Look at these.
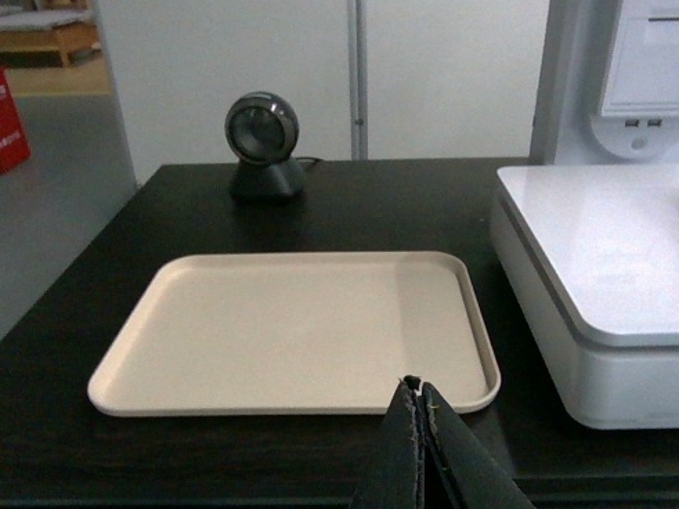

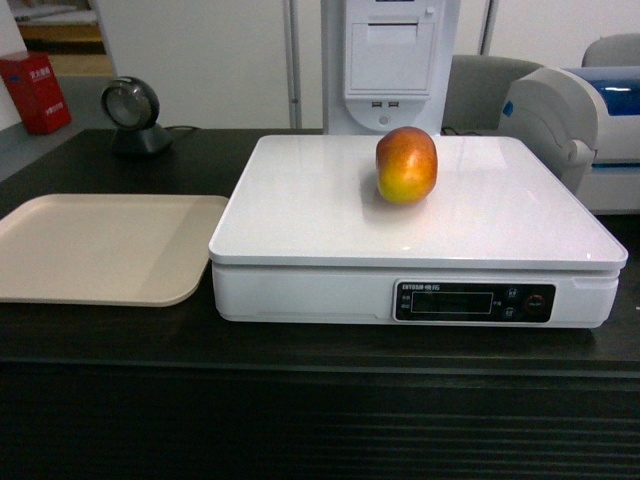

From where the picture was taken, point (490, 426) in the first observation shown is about 375 mm away.
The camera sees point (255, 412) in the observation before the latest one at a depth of 398 mm.
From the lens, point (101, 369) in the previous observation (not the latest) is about 435 mm away.
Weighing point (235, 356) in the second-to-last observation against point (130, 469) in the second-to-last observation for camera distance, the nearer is point (130, 469) in the second-to-last observation.
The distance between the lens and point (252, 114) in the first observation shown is 699 mm.
